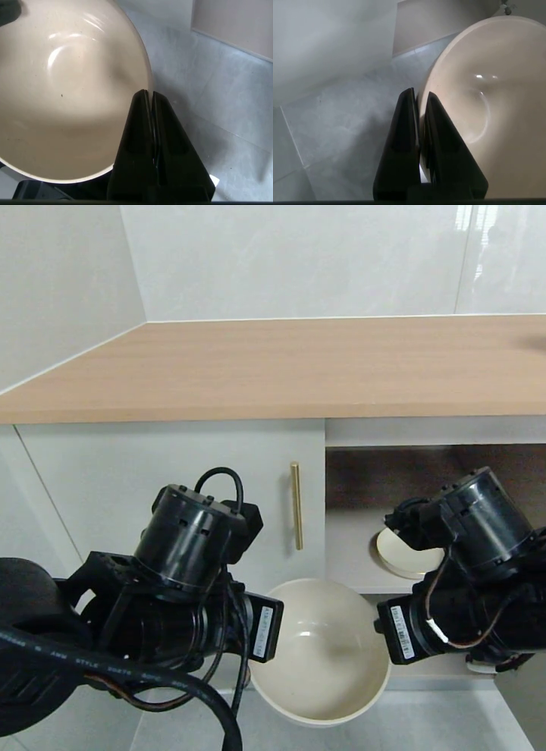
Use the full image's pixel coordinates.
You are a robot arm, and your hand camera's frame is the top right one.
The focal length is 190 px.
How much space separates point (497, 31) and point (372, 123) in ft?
1.986

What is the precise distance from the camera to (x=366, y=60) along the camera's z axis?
1.579 feet

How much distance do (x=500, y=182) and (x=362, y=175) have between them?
61.2cm

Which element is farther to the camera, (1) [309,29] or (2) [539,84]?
(1) [309,29]

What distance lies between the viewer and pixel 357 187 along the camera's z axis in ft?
2.203

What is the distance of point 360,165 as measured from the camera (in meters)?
0.674

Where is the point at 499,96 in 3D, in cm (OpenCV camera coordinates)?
(8.2, -0.6, 17.0)

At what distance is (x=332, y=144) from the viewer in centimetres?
66.1

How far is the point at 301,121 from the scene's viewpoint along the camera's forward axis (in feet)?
2.129

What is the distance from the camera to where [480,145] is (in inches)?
6.71

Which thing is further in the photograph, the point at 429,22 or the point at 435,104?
the point at 429,22

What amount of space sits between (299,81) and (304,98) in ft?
0.827

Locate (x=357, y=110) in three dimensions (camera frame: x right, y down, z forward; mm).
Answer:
(-193, 28, 681)

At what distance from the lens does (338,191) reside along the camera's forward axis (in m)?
0.659

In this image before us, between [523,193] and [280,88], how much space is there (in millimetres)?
497

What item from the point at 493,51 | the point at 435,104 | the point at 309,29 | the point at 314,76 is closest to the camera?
the point at 435,104

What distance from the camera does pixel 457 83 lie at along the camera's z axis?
6.40 inches
